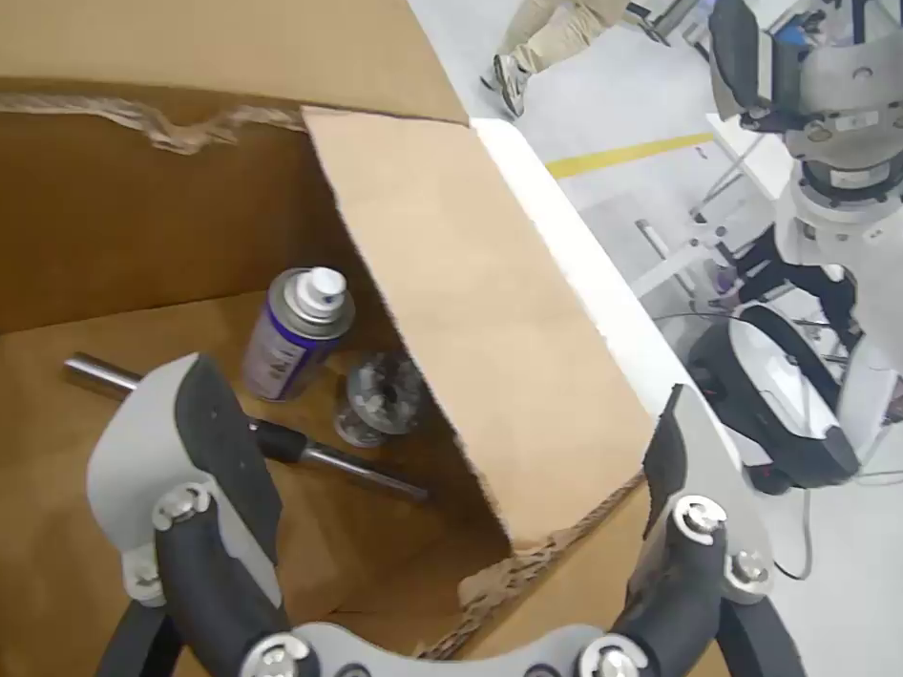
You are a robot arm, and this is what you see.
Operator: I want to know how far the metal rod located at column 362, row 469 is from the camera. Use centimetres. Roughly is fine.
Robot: About 30 cm
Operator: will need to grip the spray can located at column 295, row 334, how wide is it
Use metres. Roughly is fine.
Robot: About 0.04 m
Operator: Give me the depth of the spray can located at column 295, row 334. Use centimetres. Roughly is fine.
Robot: About 23 cm
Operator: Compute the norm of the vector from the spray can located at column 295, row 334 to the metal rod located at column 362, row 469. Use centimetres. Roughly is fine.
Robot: About 11 cm
